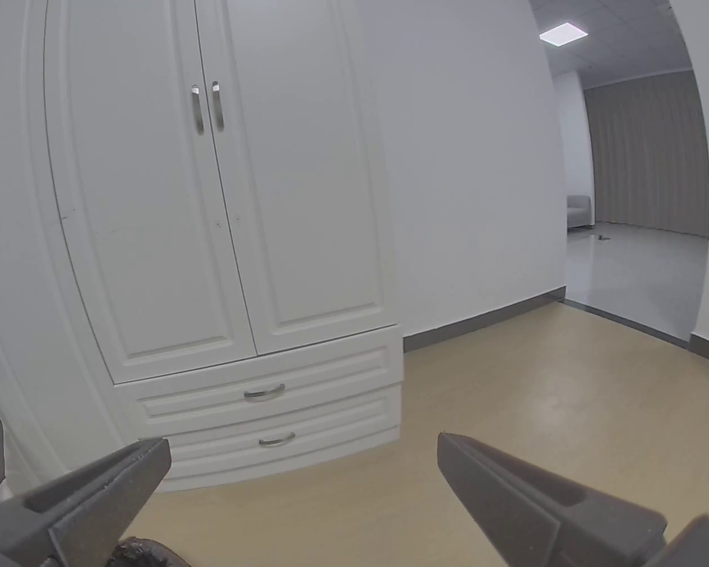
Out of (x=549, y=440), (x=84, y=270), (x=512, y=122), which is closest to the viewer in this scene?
(x=84, y=270)

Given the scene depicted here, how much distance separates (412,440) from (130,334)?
93.0 cm

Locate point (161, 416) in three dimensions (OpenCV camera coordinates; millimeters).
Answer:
(-501, 357, 617)

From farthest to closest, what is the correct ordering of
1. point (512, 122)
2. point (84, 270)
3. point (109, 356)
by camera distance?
point (512, 122)
point (109, 356)
point (84, 270)

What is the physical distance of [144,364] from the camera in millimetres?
584

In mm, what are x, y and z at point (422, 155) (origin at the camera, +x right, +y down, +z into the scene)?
(322, -579, 1284)

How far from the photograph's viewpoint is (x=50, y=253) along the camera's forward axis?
1.458ft

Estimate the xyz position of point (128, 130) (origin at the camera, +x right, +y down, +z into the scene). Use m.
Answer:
(-0.474, -0.345, 0.468)

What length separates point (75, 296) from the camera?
48.8cm

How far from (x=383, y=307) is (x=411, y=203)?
2.320ft

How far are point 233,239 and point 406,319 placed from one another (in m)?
1.025

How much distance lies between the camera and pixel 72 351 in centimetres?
50.4

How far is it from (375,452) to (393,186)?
41.30 inches

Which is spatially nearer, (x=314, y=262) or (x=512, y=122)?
(x=314, y=262)

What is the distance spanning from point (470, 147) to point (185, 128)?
131.5 centimetres

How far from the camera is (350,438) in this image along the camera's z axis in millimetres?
852

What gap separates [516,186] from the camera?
1539 millimetres

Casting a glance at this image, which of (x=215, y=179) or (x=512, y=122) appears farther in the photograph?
(x=512, y=122)

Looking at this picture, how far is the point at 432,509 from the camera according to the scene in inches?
26.23

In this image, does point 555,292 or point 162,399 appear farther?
point 555,292

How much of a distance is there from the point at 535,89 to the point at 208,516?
2.551m

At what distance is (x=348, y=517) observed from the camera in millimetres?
659

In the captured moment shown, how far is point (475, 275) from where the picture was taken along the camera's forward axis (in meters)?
1.560
